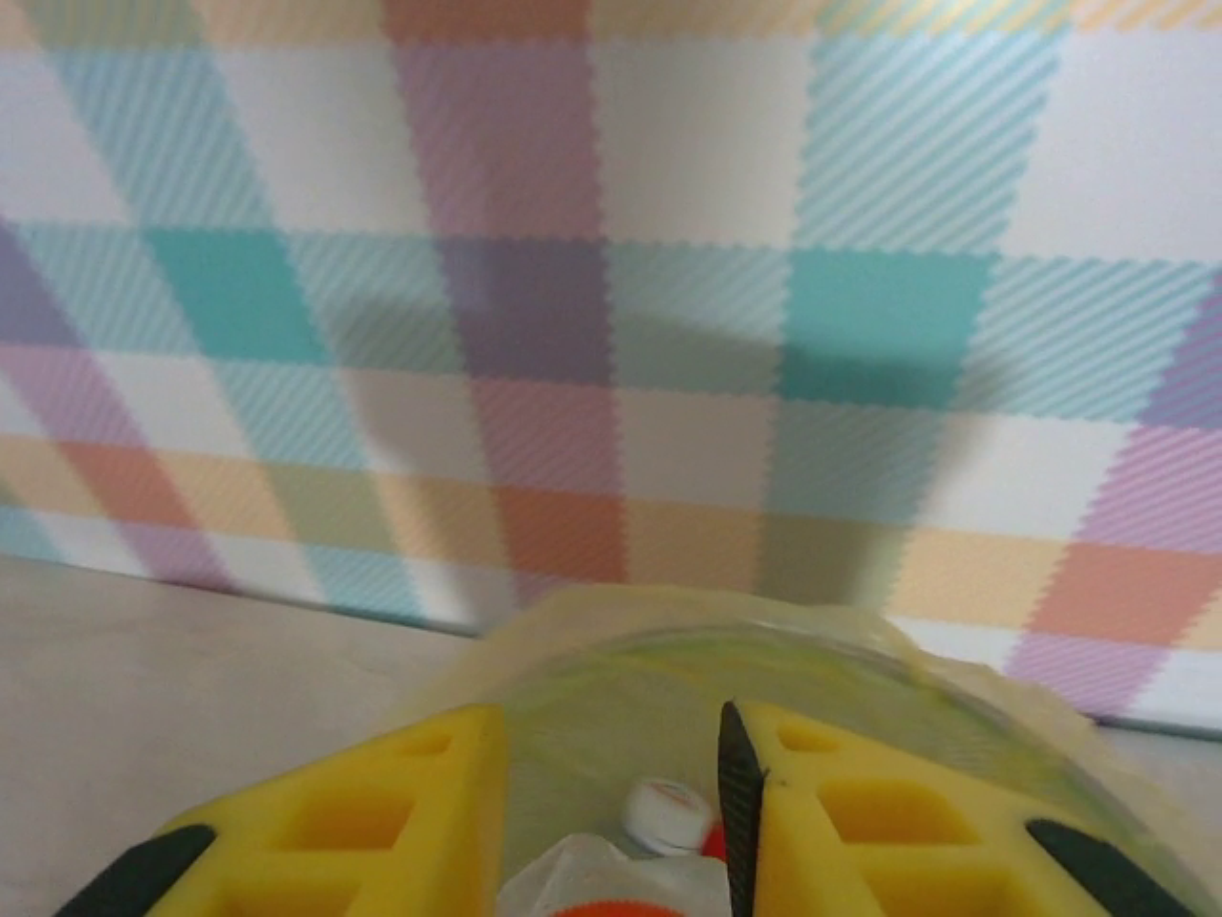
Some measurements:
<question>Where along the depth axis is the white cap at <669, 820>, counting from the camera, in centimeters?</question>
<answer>31.4 cm.</answer>
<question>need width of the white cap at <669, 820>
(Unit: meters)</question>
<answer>0.034 m.</answer>
